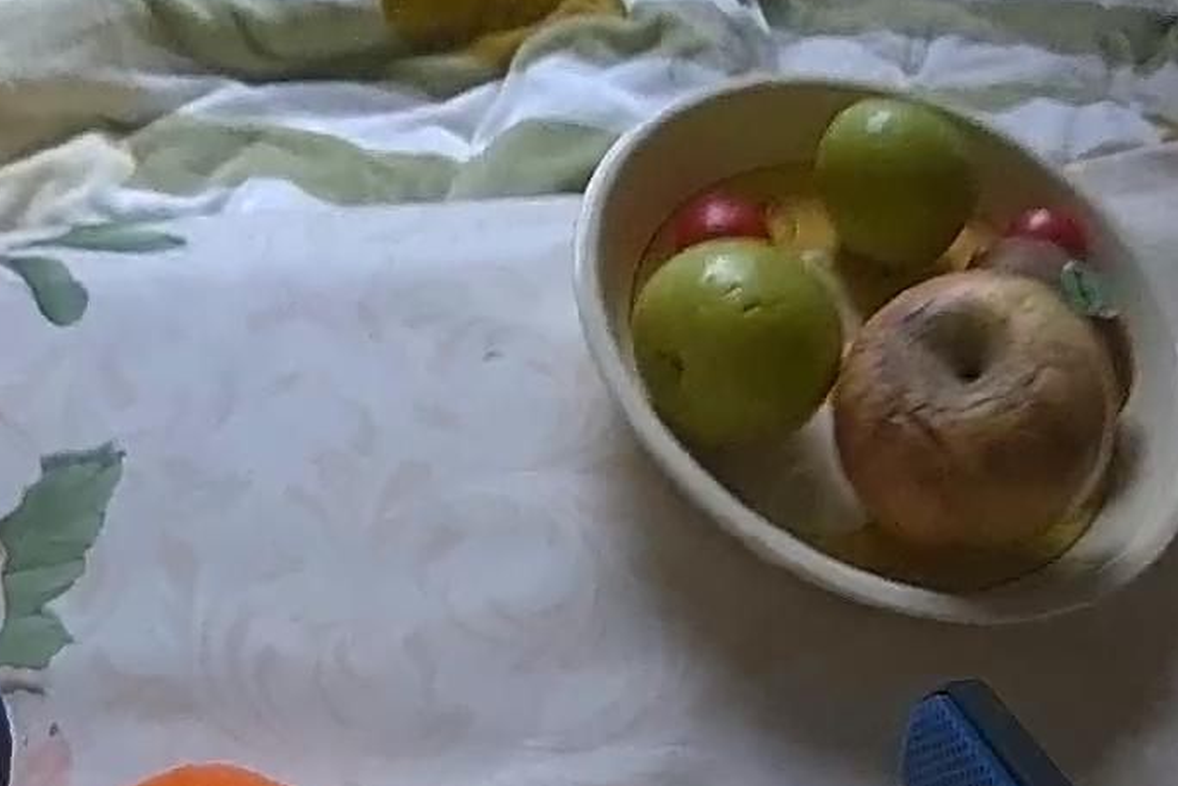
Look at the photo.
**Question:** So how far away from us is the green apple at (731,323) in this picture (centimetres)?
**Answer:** roughly 25.0 centimetres

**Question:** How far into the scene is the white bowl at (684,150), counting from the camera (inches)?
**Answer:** roughly 12.9 inches

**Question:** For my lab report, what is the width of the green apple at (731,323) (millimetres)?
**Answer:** roughly 53 millimetres

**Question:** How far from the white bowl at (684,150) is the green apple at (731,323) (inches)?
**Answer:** roughly 3.8 inches

